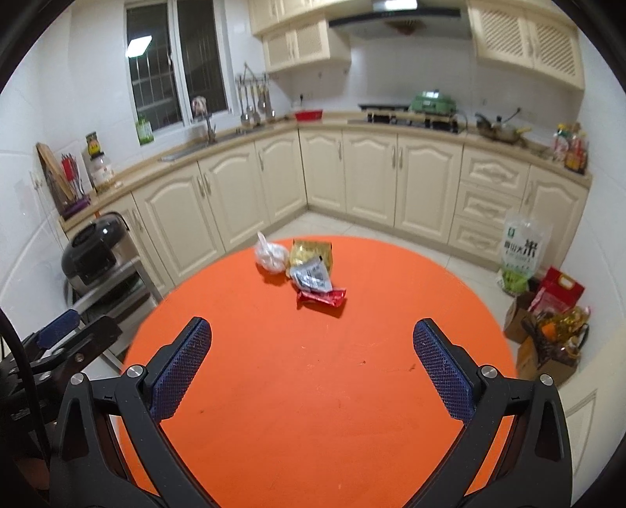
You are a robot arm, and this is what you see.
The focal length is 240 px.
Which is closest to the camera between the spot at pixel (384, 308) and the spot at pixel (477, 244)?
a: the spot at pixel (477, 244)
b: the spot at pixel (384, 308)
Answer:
b: the spot at pixel (384, 308)
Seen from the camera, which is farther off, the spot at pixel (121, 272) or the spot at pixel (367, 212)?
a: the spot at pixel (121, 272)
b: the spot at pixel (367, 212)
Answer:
b: the spot at pixel (367, 212)
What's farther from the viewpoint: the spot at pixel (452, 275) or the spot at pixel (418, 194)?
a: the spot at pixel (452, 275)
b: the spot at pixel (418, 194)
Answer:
b: the spot at pixel (418, 194)
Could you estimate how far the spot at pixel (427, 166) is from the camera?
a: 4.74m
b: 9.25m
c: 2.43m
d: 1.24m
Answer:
d: 1.24m
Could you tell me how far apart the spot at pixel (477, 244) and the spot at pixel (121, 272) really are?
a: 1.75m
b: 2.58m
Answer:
a: 1.75m
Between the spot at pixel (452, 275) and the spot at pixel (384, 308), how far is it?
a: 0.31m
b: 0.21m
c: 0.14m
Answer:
c: 0.14m
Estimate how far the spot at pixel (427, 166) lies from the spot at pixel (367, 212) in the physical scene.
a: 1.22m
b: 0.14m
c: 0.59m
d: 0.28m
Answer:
c: 0.59m
